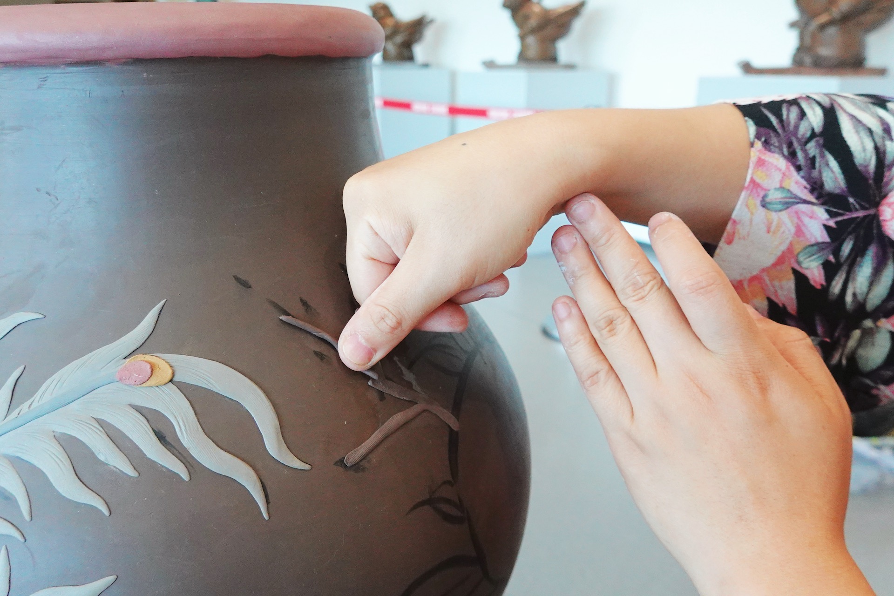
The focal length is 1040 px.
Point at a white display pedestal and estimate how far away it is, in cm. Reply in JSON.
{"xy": [529, 90], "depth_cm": 231.1}
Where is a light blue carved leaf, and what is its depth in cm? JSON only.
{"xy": [182, 429], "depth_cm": 57.2}
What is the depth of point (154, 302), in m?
0.587
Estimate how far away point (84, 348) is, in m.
0.577
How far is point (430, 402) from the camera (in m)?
0.637
